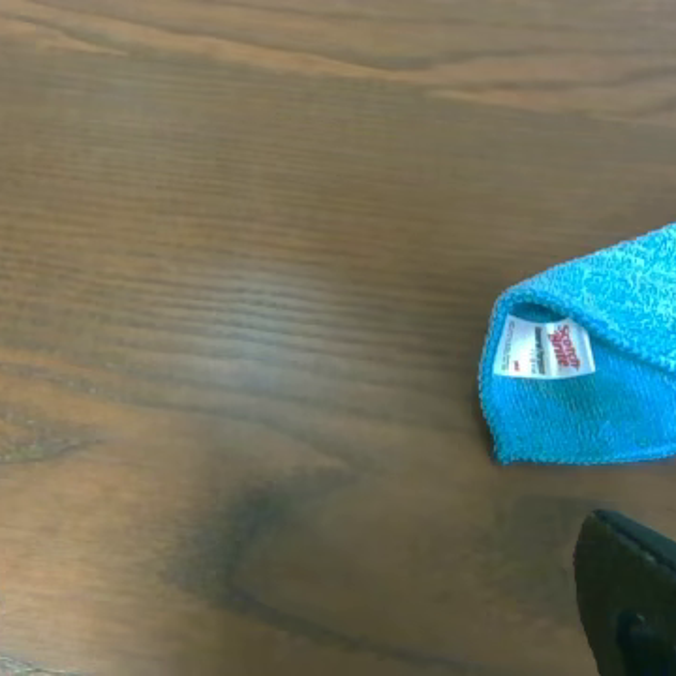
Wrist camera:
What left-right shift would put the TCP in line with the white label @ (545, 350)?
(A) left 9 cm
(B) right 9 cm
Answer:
(B) right 9 cm
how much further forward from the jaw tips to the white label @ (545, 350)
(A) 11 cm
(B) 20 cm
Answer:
(A) 11 cm
